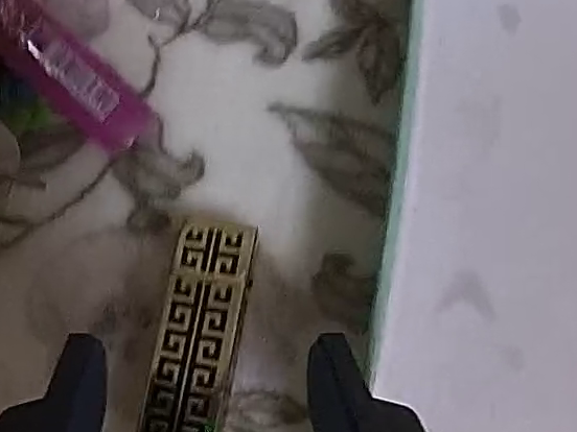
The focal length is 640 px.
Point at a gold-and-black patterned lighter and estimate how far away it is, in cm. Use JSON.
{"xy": [182, 424], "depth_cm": 15.0}
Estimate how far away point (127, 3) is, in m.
0.216
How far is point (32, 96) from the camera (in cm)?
18.8
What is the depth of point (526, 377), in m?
0.153
